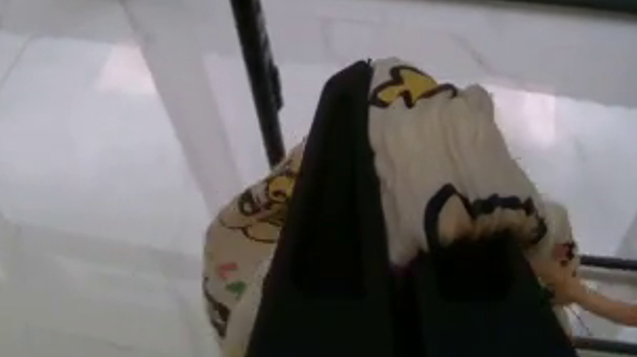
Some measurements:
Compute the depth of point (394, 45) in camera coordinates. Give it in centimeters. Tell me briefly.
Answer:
The camera is separated from point (394, 45) by 142.8 centimeters.
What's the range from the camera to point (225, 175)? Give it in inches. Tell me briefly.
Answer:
Point (225, 175) lies at roughly 51.6 inches from the camera.
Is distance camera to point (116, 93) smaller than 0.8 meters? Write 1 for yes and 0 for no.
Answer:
0
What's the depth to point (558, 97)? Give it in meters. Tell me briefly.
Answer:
The distance between the lens and point (558, 97) is 1.329 meters.
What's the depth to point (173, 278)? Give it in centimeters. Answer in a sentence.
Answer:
Seen from the camera, point (173, 278) lies at a depth of 121.3 centimeters.
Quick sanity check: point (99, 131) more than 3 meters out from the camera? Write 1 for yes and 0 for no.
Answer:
0
